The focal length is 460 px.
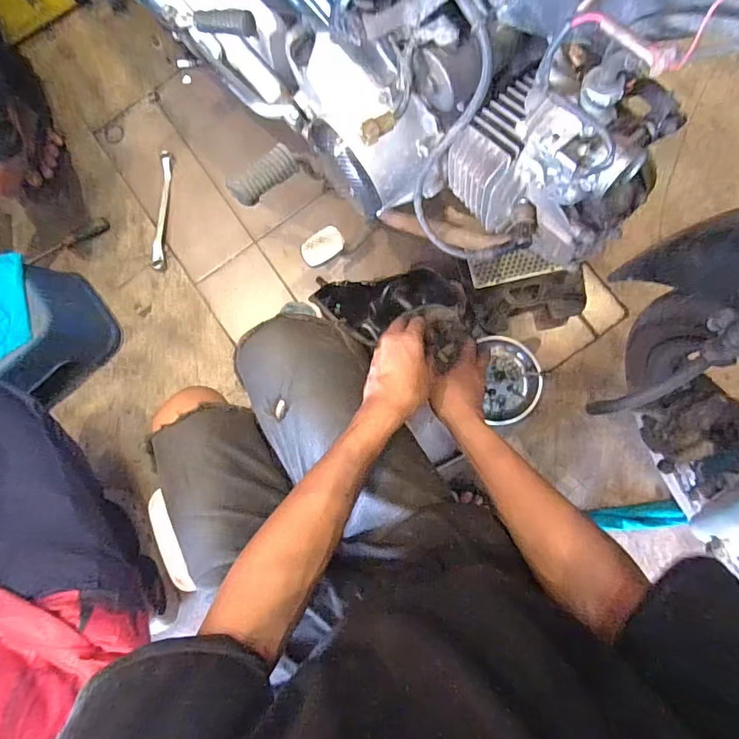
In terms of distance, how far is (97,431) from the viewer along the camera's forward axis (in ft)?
2.905

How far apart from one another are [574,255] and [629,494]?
1.639ft

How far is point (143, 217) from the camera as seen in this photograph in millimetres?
934

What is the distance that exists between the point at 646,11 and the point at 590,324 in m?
0.631

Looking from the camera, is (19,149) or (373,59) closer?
(373,59)

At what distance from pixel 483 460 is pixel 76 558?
0.551 metres

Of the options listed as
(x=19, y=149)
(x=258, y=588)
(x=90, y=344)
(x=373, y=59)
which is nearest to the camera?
(x=258, y=588)

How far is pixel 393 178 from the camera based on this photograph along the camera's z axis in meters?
0.524

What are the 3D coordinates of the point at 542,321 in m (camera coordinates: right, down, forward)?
(0.314, -0.086, 0.827)

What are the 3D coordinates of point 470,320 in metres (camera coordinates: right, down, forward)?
(0.184, -0.089, 0.831)

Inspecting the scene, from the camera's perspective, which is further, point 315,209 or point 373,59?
point 315,209

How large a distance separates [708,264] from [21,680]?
819 mm

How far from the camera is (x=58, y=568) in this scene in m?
0.592

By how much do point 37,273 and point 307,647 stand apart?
74.5 cm

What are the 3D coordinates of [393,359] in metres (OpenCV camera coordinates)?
(0.025, -0.010, 0.490)

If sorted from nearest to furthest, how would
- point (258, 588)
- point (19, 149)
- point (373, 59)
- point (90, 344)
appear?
point (258, 588) < point (373, 59) < point (19, 149) < point (90, 344)

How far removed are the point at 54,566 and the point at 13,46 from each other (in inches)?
42.37

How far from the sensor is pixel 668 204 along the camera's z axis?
2.794 feet

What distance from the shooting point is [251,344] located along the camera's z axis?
1.771 feet

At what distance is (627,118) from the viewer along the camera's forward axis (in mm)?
355

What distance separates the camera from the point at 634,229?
838 millimetres

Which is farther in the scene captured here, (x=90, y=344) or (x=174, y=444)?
(x=90, y=344)

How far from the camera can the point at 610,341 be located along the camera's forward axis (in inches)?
32.23
